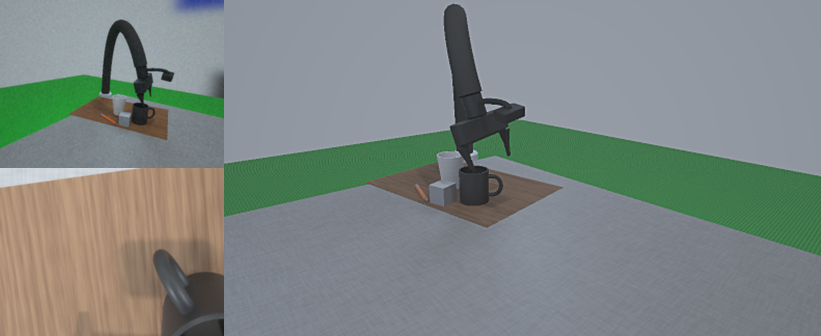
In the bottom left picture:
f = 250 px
For the tool tip to get to the mug, move it 38mm to the right, 13mm up and 16mm forward.
